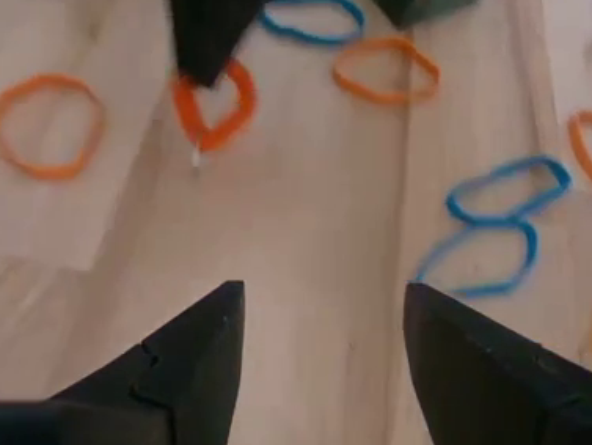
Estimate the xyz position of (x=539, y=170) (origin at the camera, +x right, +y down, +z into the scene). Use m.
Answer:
(0.138, -0.030, 0.290)

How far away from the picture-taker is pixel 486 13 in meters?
0.35

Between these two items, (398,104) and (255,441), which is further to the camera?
(398,104)

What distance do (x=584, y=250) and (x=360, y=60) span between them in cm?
16.5

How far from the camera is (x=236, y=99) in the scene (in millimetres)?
279

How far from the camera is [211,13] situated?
7.61 inches

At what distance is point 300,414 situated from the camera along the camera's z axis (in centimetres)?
21.1

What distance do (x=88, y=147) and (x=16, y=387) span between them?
0.12 meters

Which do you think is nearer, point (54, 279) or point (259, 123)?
point (54, 279)

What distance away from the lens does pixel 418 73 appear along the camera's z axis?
0.31 m

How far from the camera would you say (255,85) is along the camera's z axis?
0.29 meters

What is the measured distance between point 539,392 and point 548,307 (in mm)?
212

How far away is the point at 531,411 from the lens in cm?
6.2

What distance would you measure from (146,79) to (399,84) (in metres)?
0.15

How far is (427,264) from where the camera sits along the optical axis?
0.25 metres

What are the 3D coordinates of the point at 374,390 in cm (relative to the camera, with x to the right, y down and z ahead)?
(3.4, 7.2, 22.0)

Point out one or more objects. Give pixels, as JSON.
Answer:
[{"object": "band", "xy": [215, 106]}]

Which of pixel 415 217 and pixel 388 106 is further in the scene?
pixel 388 106
